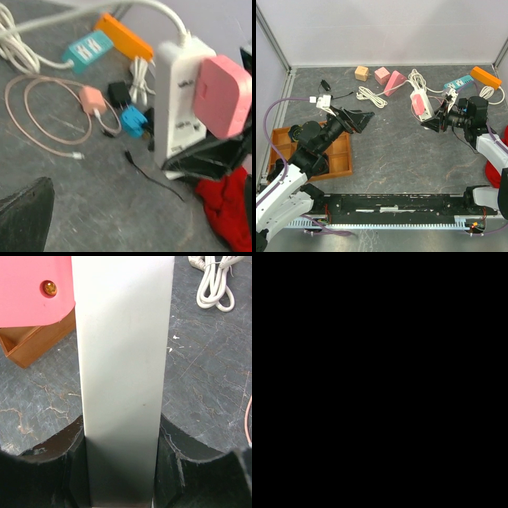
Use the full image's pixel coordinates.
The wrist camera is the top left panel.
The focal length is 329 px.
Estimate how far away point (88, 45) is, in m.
0.681
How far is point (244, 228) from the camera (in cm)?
68.2
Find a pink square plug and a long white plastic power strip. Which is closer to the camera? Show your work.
Pink square plug: pixel (224, 95), depth ≈ 27.9 cm
Long white plastic power strip: pixel (176, 105), depth ≈ 31.7 cm
Comparison: 27.9 < 31.7
Closer: pink square plug
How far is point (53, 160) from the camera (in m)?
0.491
